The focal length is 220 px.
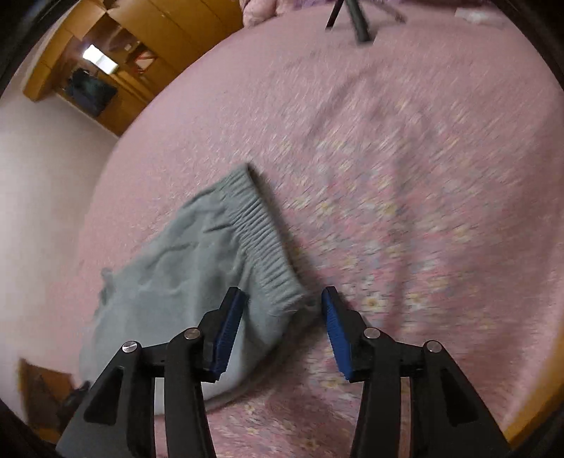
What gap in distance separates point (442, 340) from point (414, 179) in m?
0.098

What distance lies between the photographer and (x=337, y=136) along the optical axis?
15.6cm

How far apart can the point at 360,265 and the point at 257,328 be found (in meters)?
0.069

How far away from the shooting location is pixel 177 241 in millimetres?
187

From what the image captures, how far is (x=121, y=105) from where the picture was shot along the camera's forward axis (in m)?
1.824

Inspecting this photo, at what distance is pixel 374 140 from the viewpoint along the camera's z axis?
5.51 inches

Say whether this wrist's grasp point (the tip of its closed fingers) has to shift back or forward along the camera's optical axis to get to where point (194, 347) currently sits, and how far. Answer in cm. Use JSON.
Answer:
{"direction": "back", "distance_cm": 6.2}

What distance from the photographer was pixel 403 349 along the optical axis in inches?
2.54

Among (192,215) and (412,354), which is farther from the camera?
(192,215)

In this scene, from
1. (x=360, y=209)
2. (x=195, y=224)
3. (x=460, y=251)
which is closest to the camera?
(x=460, y=251)

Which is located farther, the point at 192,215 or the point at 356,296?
the point at 192,215

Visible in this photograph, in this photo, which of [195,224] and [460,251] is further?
[195,224]

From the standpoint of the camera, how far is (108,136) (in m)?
2.065

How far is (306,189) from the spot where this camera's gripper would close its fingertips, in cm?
7.2

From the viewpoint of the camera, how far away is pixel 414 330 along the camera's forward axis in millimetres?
88

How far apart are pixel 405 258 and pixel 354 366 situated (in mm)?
69

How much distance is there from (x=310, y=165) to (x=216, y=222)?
0.084 m

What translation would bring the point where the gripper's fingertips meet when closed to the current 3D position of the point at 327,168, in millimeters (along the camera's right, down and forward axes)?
(32, -82, 19)

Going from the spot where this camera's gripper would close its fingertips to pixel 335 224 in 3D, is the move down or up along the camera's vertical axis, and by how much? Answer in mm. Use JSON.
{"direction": "up", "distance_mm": 42}

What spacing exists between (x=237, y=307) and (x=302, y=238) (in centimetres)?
6.1

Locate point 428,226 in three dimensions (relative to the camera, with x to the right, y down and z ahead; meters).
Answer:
(0.085, -0.004, 0.104)

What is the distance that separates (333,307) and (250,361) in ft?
0.211

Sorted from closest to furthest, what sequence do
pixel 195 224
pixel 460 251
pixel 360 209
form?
pixel 460 251 < pixel 360 209 < pixel 195 224

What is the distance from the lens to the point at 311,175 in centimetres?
15.2

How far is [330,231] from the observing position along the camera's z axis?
0.131 m

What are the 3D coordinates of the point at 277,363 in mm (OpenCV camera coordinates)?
(-2, 81, 116)

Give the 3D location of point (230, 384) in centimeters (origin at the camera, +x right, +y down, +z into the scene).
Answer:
(-3.4, 10.1, 11.4)
